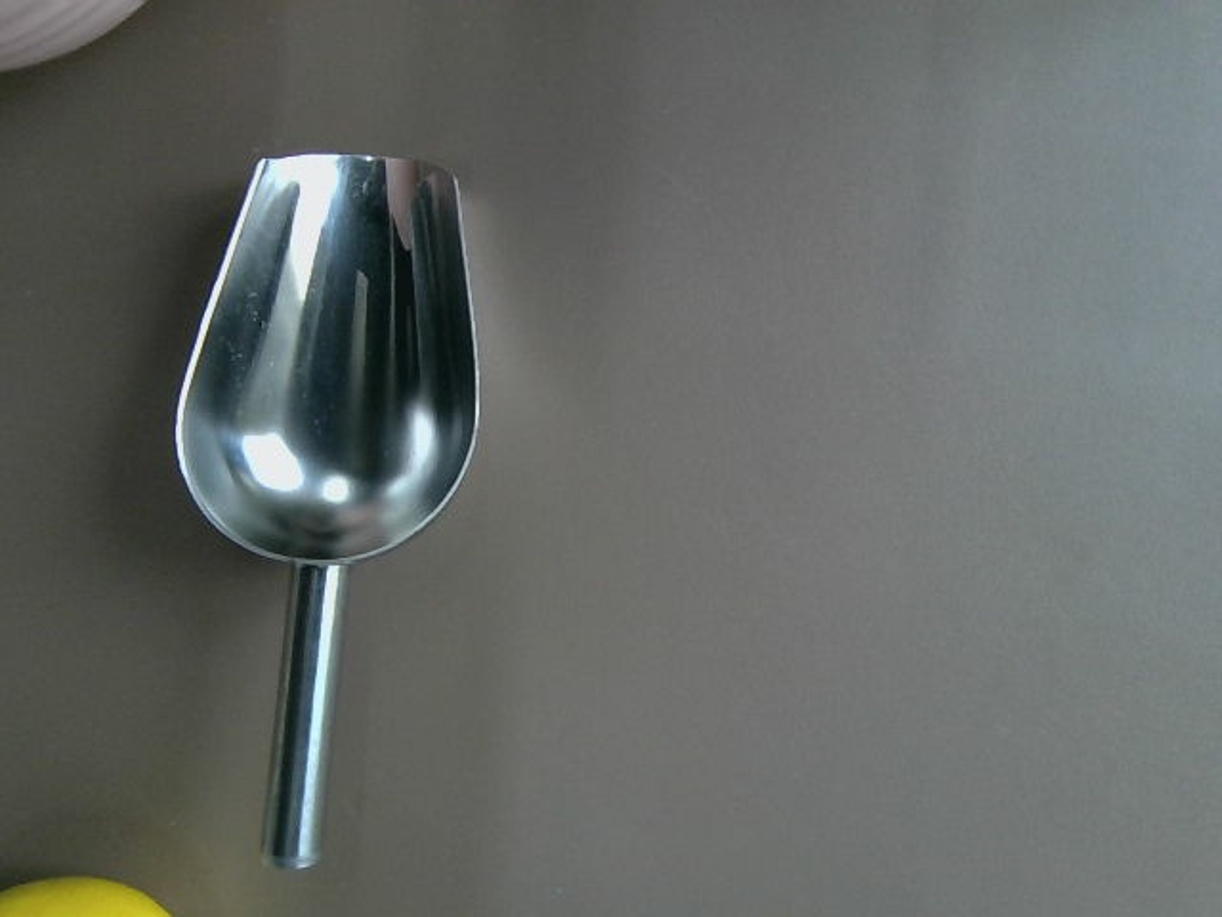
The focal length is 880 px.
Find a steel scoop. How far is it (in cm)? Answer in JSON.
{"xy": [335, 411], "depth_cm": 30.6}
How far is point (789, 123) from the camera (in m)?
0.32
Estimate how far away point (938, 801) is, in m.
0.33
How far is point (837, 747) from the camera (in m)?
0.33
